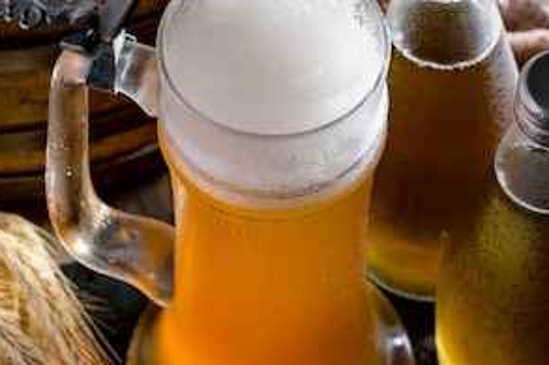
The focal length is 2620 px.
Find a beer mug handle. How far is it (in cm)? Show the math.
Pixel: (74, 173)
Edge pixels: (83, 32), (120, 279)
Apparent span = sqrt((120 - 83)^2 + (279 - 32)^2) = 250 px
Actual span: about 9.8 cm
Depth = focal length * actual span / apparent span = 2620 * 9.8 / 250 = 102.7 cm
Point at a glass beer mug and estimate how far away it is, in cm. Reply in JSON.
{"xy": [250, 227], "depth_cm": 98.7}
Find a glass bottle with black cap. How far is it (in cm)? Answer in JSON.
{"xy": [439, 92], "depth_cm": 106.9}
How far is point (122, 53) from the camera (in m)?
0.963
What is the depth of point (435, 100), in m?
1.072
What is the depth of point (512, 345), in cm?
106.3
